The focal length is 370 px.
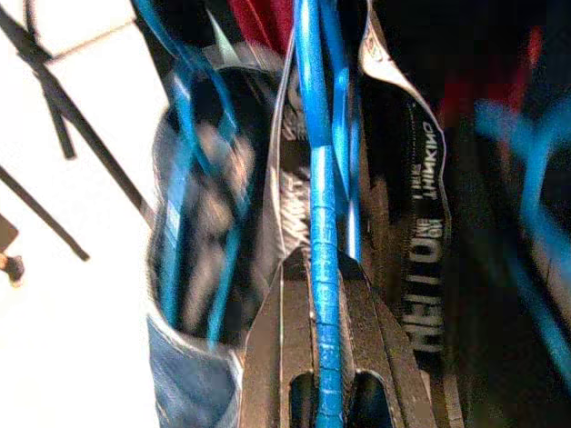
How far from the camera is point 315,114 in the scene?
0.090 meters

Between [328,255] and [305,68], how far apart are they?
0.046 m

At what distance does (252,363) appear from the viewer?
69 millimetres

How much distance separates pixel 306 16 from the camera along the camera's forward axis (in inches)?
3.64

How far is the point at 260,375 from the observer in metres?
0.066

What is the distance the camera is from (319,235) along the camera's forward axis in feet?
0.274

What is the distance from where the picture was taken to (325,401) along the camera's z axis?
7.0 centimetres

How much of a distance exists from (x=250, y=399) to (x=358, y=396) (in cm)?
2.0

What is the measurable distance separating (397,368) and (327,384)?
0.54 inches

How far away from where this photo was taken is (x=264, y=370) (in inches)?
2.65

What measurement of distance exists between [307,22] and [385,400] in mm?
88

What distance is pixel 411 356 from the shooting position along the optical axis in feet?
0.232

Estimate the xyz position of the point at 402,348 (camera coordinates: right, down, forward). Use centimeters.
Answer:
(2.3, 2.6, 7.1)

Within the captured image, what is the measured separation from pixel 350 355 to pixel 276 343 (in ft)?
0.047

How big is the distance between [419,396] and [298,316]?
2.6 centimetres

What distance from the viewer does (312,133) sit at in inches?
3.60

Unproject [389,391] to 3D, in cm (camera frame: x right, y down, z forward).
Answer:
(1.8, 3.1, 6.4)

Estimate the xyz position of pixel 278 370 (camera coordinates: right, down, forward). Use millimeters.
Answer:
(-1, 29, 67)
